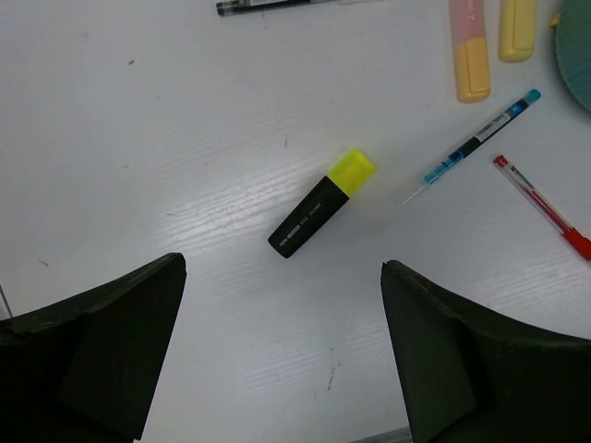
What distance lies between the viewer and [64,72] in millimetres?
310

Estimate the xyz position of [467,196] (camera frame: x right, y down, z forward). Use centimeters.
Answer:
(14.3, -2.4, 30.1)

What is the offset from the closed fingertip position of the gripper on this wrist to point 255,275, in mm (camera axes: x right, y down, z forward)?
(-29, 28, 168)

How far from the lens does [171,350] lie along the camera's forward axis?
32.8 cm

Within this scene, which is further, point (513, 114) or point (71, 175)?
point (71, 175)

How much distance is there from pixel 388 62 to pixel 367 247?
154mm

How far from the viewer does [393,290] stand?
0.427 feet

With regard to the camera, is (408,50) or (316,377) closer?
(408,50)

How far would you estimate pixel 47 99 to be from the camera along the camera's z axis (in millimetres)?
313

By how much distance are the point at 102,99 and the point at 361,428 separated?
0.37 metres

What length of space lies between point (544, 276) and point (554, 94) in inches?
5.89

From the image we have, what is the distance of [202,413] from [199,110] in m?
0.27

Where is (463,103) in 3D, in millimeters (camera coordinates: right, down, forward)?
(137, -99, 294)

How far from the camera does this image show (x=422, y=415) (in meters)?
0.10

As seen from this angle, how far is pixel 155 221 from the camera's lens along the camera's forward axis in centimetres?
31.7

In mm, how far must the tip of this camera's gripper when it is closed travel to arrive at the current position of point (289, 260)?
165

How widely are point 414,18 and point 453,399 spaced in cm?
30.0

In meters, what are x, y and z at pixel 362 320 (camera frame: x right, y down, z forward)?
(0.058, 0.084, 0.316)

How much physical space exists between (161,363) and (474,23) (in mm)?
314

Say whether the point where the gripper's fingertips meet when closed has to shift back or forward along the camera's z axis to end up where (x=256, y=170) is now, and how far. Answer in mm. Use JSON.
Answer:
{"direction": "forward", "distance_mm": 159}

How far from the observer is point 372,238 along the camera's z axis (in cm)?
30.8

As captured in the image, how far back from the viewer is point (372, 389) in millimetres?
322

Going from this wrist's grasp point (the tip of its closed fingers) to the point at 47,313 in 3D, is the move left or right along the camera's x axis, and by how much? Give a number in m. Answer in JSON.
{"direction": "left", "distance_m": 0.053}

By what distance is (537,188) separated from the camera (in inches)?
11.71
